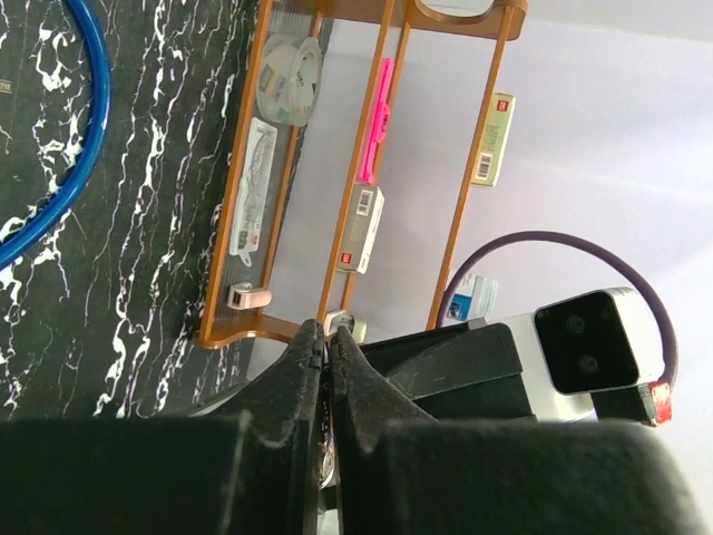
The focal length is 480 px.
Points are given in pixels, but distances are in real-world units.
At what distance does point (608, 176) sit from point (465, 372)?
2.351 ft

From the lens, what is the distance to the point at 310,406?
8.3cm

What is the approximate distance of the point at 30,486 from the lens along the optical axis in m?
0.030

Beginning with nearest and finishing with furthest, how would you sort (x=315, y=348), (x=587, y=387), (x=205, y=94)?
(x=315, y=348) → (x=587, y=387) → (x=205, y=94)

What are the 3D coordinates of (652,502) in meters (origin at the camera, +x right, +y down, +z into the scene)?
(0.019, 0.015, 0.031)

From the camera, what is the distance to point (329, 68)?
2.838 feet

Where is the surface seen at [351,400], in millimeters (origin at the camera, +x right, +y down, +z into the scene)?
(-1, 23, 85)

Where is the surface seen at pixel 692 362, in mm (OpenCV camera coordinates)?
(516, 147, 758)

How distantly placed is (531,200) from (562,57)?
240mm

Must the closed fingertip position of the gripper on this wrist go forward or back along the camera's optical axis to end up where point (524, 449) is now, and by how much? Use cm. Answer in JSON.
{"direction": "back", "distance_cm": 11.6}

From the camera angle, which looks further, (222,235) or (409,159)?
(409,159)

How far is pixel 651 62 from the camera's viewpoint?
2.566 feet

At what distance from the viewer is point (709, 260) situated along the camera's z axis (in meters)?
0.755

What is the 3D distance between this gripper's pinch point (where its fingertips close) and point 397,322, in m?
0.727

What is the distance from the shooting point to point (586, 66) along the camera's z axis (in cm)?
80.3

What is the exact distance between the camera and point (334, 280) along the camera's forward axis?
0.624 meters

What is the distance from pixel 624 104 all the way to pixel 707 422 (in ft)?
1.678

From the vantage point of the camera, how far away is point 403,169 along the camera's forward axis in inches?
34.17

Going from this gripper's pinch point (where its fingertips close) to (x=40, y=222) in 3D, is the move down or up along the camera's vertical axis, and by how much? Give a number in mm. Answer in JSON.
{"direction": "up", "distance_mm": 52}

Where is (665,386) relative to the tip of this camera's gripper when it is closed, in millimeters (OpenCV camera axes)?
(143, 32, 63)

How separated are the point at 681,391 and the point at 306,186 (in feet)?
2.270

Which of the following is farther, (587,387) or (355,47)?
(355,47)

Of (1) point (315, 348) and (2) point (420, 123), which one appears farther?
(2) point (420, 123)

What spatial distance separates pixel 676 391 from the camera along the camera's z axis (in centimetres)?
76.2

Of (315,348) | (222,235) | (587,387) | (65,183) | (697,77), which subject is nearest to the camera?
(315,348)

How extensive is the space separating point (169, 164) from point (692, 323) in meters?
0.782

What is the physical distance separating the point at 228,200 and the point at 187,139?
93 millimetres
